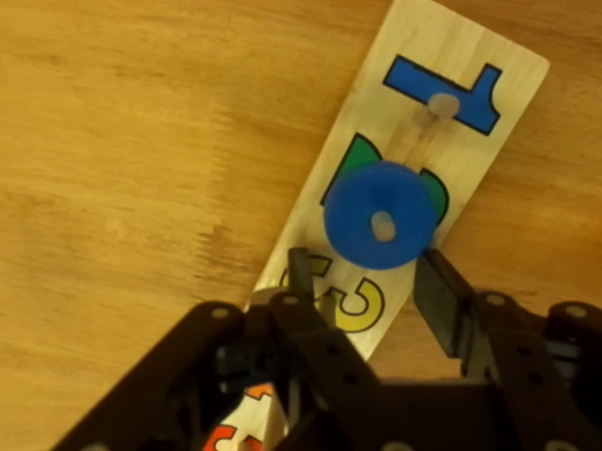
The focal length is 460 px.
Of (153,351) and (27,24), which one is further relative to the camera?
(27,24)

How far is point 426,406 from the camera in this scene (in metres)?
0.089

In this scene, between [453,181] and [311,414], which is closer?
[311,414]

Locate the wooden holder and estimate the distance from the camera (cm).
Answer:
(462, 37), 15.4 cm

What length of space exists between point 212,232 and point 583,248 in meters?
0.143

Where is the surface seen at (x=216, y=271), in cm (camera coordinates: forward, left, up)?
(18.9, 3.5, -1.9)

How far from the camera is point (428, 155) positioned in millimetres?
165

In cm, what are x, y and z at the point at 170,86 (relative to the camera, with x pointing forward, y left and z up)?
(16.6, 4.8, 5.1)

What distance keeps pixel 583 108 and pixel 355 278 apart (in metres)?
0.099

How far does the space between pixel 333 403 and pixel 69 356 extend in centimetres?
17.2

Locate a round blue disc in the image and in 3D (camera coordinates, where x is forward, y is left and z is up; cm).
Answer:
(361, 217), at (15.7, -2.0, 0.3)

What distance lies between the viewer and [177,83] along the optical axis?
166 mm

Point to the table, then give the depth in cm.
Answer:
(72, 187), 18.1 cm

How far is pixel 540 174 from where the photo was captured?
170 mm

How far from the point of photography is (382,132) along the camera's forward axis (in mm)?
164

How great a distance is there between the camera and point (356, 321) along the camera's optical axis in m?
0.185

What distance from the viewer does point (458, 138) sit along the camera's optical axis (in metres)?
0.163

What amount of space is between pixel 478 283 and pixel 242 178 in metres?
0.102

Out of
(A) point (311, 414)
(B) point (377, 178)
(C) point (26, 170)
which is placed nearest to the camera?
(A) point (311, 414)

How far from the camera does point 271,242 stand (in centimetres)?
18.4
